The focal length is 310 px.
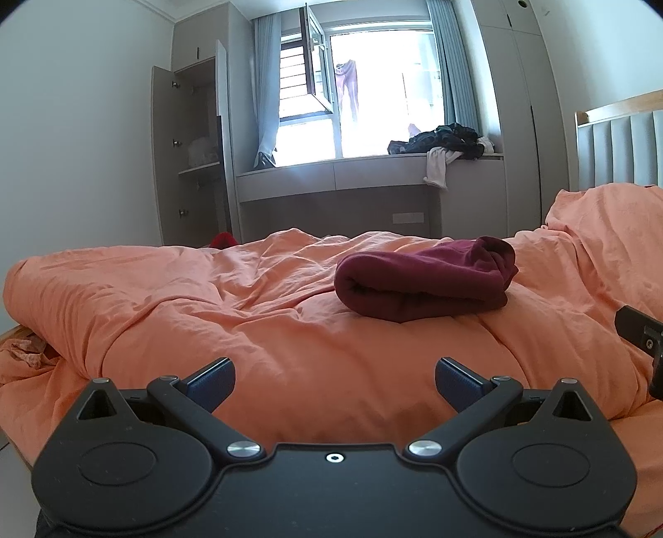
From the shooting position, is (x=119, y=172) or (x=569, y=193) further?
(x=119, y=172)

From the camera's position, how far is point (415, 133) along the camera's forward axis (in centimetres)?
250.4

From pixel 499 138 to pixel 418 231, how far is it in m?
1.02

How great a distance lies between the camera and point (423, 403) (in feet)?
0.78

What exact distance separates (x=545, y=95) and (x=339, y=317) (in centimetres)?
237.3

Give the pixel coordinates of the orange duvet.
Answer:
[249, 315]

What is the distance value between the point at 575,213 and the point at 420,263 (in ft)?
2.46

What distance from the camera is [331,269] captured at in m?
0.68

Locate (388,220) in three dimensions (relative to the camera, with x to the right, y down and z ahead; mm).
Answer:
(434, -528, 2493)

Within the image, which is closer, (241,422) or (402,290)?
(241,422)

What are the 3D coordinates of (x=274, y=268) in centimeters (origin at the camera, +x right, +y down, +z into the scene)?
(-13.7, -3.7, 68.7)

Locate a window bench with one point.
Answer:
(373, 174)

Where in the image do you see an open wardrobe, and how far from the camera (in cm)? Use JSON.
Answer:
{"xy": [191, 153], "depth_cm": 213.8}

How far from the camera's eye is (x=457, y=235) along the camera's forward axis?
193.5 cm

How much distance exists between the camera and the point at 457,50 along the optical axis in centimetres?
189.2

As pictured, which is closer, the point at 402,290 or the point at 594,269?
the point at 402,290

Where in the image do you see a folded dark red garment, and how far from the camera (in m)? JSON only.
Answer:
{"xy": [427, 286], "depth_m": 0.307}

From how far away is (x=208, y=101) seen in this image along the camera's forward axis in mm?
2314

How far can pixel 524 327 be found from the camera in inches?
12.05

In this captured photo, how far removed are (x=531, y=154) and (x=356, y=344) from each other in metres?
2.16

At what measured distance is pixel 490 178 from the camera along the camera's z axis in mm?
1788
